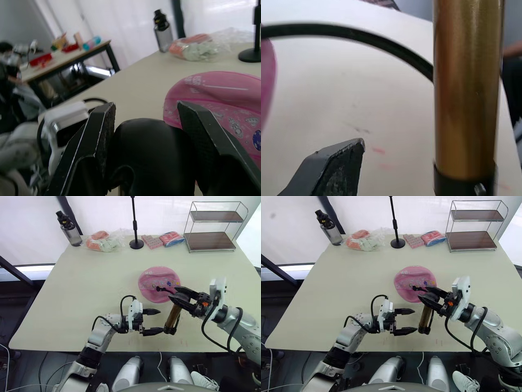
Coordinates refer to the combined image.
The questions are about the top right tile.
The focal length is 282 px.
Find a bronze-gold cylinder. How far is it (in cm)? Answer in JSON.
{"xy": [466, 54], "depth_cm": 9.0}
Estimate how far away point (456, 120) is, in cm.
9.6
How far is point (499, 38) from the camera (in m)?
0.09
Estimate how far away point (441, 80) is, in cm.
9.4
